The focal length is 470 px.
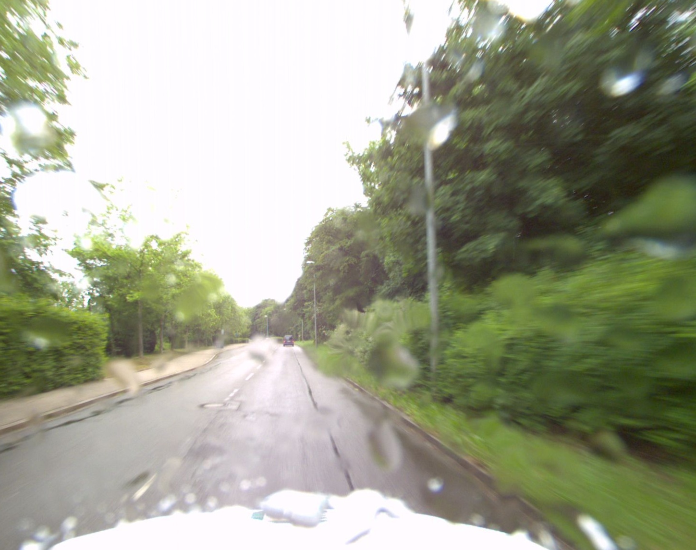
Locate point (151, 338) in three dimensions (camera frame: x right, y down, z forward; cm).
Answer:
(-1932, 603, 4288)

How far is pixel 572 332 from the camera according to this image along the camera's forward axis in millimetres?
5269

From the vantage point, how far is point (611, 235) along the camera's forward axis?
11.6 meters

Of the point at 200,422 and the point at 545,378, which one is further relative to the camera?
the point at 200,422

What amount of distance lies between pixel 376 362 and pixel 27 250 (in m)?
21.5

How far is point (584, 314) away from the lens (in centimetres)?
583

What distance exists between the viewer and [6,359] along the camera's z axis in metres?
10.4

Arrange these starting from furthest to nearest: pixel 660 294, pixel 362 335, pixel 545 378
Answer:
1. pixel 362 335
2. pixel 545 378
3. pixel 660 294

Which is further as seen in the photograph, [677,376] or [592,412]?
[592,412]

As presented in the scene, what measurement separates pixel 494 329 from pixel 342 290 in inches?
1346

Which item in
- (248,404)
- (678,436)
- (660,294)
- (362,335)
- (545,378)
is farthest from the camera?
(362,335)

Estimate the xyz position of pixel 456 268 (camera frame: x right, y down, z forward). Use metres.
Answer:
(3.03, -0.12, 14.38)

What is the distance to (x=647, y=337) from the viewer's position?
4429 millimetres

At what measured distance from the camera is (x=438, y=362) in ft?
29.0

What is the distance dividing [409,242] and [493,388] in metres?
5.90

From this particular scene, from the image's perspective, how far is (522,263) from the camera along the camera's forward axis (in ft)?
37.4

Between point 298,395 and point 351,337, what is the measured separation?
1043 cm

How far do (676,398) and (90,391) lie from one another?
523 inches

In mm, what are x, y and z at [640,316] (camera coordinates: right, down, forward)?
(2609, 407, 4654)

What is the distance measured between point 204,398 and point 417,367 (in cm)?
523

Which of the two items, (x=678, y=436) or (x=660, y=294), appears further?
(x=660, y=294)

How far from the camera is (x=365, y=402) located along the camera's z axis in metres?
10.6

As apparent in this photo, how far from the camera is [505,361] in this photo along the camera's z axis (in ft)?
21.6
